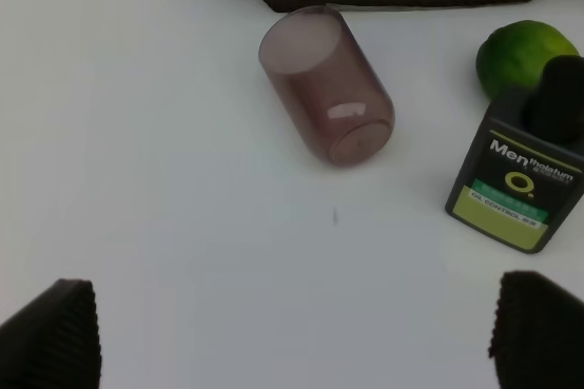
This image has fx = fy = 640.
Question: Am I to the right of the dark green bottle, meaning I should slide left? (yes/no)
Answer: no

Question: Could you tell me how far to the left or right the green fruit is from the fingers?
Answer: 16.4 cm right

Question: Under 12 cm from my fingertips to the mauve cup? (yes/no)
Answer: no

